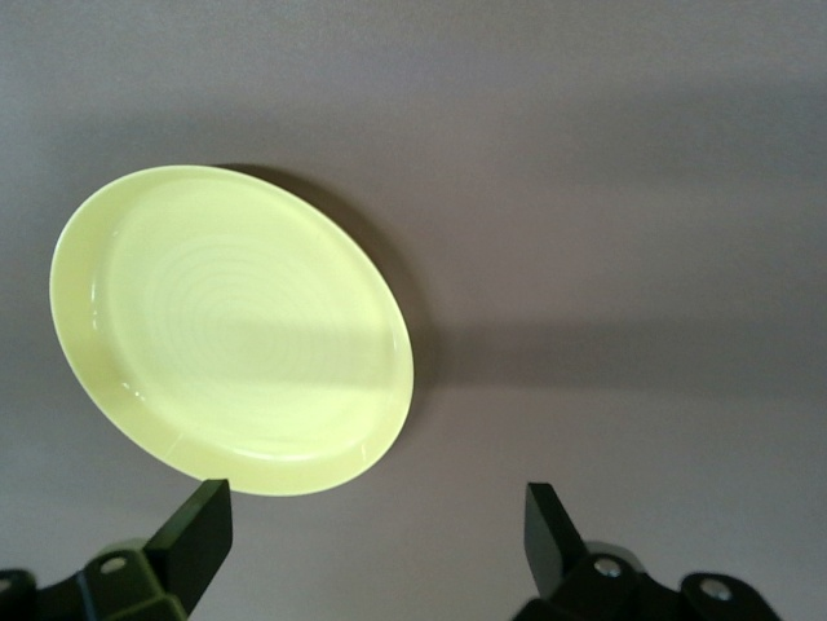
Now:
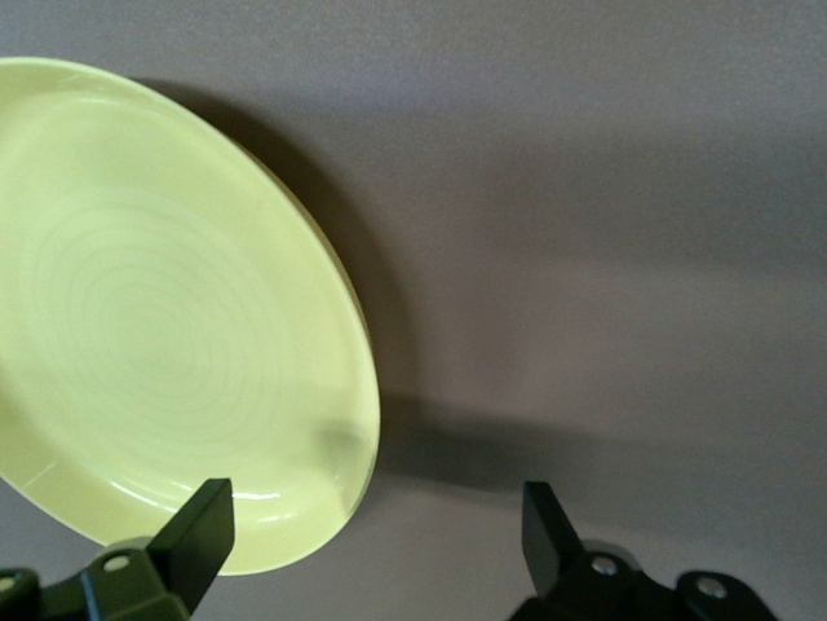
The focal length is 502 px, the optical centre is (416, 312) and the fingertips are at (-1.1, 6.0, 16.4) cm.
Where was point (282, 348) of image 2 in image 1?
[337, 322]
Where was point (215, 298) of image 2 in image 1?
[286, 297]
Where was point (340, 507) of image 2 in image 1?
[389, 429]
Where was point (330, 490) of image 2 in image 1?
[380, 420]
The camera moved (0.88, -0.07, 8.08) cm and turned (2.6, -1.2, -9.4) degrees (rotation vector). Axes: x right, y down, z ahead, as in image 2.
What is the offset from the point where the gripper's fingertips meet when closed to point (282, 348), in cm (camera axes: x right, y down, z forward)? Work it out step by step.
Same point in image 1: (337, 322)
Lens distortion: small
With the camera's turn undone = (337, 322) rotated by (-2.6, 1.2, 9.4) degrees = (345, 332)
Parallax in x = 345 - 282 = 63 px
Pixels from centre = 345 - 416 = -71 px
Depth = (focal length * move right - pixels from centre * move ahead) / parallax = (502 * 0.88 - (-71) * 8.08) / 63 = (441.76 - (-573.68)) / 63 = 1015.44 / 63 = 16.1 cm
Right of the camera = (x - centre x) * depth / focal length = (282 - 416) * 16.1 / 502 = -4.3 cm
Down from the camera = (y - centre y) * depth / focal length = (348 - 312) * 16.1 / 502 = 1.2 cm
Offset = (right, down, depth) - fingertips = (-4.3, 1.2, 16.1) - (-1.1, 6.0, 16.4) = (-3.2, -4.8, -0.3) cm
Between the fingers? no
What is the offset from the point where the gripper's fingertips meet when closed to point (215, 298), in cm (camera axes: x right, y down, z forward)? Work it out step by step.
Same point in image 1: (286, 297)
Lens distortion: small
With the camera's turn undone = (286, 297) rotated by (-2.6, 1.2, 9.4) degrees = (300, 300)
Parallax in x = 300 - 215 = 85 px
Pixels from centre = 300 - 416 = -116 px
Depth = (focal length * move right - pixels from centre * move ahead) / parallax = (502 * 0.88 - (-116) * 8.08) / 85 = (441.76 - (-937.28)) / 85 = 1379.04 / 85 = 16.2 cm
Right of the camera = (x - centre x) * depth / focal length = (215 - 416) * 16.2 / 502 = -6.5 cm
Down from the camera = (y - centre y) * depth / focal length = (298 - 312) * 16.2 / 502 = -0.5 cm
Offset = (right, down, depth) - fingertips = (-6.5, -0.5, 16.2) - (-1.1, 6.0, 16.4) = (-5.4, -6.5, -0.2) cm
Between the fingers? no
